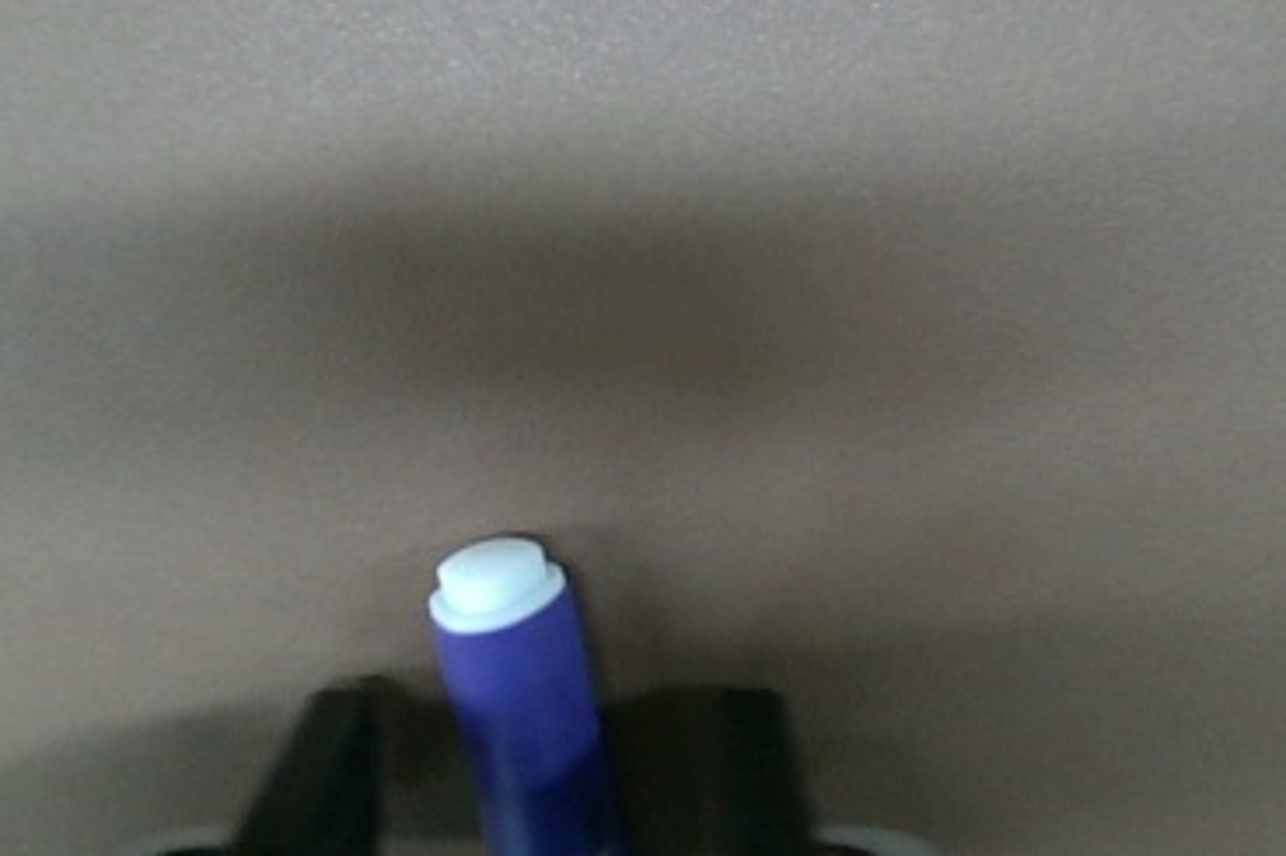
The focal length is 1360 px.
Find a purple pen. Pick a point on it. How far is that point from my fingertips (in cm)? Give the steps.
Where the fingertips would meet: pixel (540, 768), depth ≈ 16.4 cm
Purple pen: pixel (515, 717), depth ≈ 14.3 cm
Ahead = object depth - fingertip depth = 14.3 - 16.4 = -2.1 cm
Right of the fingertips ≈ -0.1 cm
Down from the fingertips ≈ -1.3 cm
Distance = sqrt(ahead^2 + right^2 + down^2) = sqrt((-2.1)^2 + (-0.1)^2 + (-1.3)^2) = 2.5 cm
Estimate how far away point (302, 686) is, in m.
0.155
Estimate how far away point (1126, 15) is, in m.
0.143
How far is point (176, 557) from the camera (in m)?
0.153
